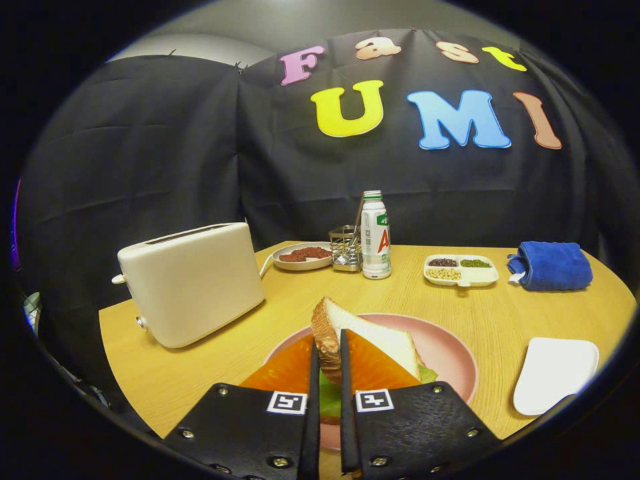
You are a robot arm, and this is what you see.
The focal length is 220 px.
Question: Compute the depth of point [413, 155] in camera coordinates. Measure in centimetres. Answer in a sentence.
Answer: Seen from the camera, point [413, 155] lies at a depth of 66.7 cm.

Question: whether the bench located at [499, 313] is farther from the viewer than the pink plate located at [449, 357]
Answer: Yep

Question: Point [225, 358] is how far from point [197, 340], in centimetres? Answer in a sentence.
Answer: Measured point to point, point [197, 340] and point [225, 358] are 7.2 cm apart.

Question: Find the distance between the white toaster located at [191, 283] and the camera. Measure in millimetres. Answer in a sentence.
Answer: The white toaster located at [191, 283] appears at a camera distance of 265 mm.

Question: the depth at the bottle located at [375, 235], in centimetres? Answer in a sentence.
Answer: From the viewpoint of this photo, the bottle located at [375, 235] is 42.6 cm away.

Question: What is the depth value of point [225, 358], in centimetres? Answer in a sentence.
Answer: Relative to the camera, point [225, 358] sits at a depth of 23.2 cm.

